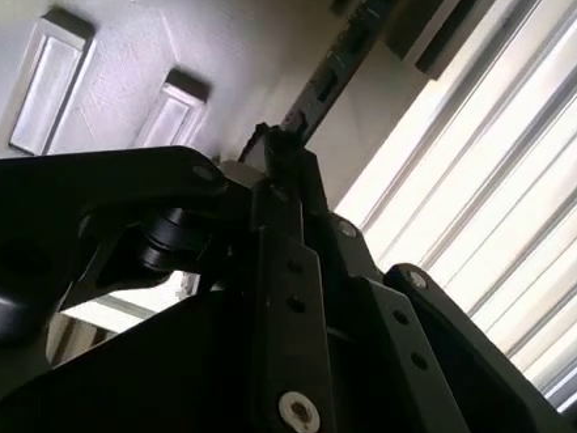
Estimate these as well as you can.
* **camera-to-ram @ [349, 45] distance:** 150 mm
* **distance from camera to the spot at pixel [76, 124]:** 196 mm
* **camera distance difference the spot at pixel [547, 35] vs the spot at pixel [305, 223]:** 79 mm
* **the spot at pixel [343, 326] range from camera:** 98 mm
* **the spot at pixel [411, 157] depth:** 226 mm
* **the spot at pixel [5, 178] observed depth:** 79 mm
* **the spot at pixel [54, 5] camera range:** 174 mm
